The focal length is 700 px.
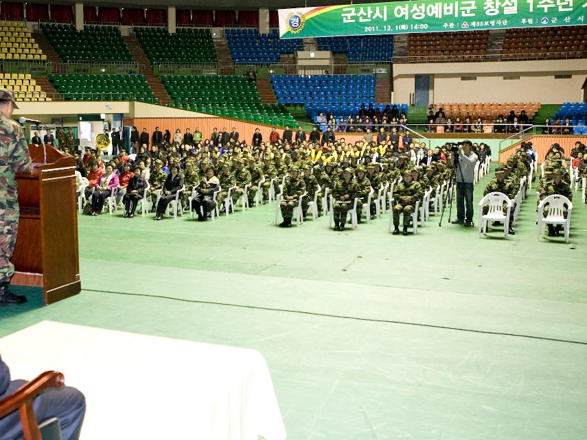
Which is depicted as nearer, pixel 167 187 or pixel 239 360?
pixel 239 360

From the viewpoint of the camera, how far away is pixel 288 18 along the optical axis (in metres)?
24.0

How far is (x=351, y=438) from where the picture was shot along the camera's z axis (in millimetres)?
4093

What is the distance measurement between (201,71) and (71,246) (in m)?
33.8

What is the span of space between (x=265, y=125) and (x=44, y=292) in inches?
1068

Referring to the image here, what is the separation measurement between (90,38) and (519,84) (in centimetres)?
2388

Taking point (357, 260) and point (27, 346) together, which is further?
point (357, 260)

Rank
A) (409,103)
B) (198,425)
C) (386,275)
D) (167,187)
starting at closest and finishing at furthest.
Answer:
(198,425)
(386,275)
(167,187)
(409,103)

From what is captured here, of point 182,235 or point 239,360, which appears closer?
point 239,360

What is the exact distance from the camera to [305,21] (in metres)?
24.0

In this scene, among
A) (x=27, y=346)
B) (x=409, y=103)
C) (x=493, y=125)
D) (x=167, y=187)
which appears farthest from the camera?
(x=409, y=103)

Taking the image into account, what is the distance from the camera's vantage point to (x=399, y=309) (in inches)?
275

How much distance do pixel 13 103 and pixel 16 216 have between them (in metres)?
1.00

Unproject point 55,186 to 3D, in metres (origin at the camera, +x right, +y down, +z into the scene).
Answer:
(-2.21, -0.31, 6.36)

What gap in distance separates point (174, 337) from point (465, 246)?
21.3 ft

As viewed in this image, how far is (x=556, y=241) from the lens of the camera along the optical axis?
38.7 feet

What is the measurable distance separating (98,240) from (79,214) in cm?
377

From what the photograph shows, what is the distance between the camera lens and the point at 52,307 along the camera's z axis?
256 inches

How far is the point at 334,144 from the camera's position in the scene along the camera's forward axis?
24.6m

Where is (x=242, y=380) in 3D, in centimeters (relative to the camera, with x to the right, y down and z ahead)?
(-27, 85, 369)

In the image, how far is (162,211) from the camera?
14.0 m

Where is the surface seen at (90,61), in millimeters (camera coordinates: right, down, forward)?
(-11045, -8631, 37205)

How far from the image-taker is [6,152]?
567cm
